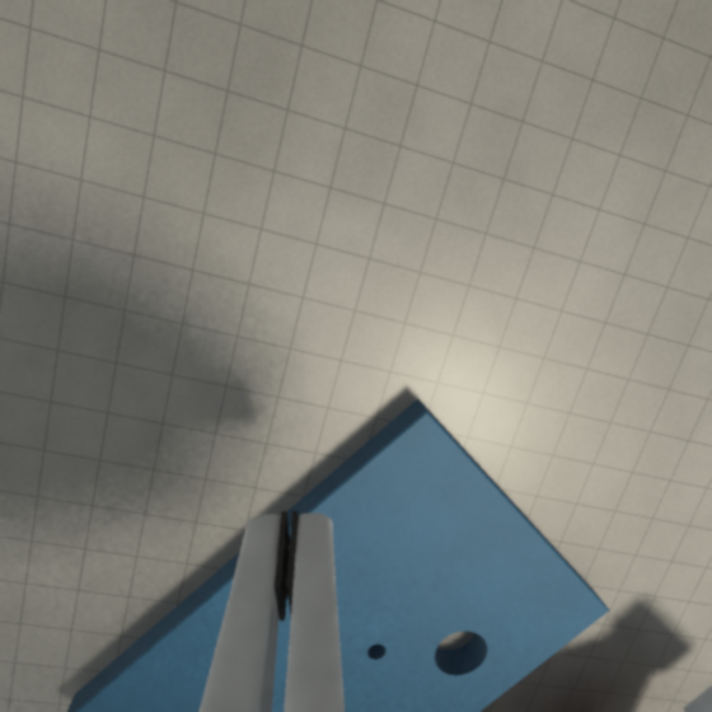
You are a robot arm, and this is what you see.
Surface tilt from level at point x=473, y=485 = 0°
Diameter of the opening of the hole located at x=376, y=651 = 0.6 cm
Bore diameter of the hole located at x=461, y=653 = 1.6 cm
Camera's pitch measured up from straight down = 17°
